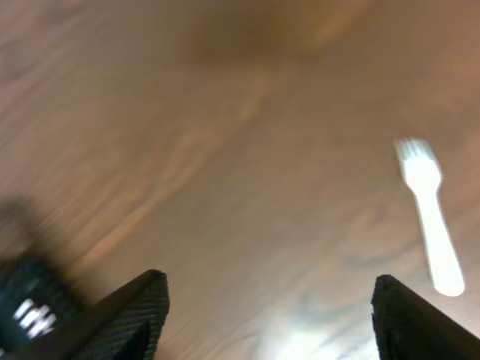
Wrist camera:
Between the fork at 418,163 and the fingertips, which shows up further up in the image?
the fork at 418,163
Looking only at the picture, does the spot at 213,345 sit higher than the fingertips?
no
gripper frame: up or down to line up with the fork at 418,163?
down
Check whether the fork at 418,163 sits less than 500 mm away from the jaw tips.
yes
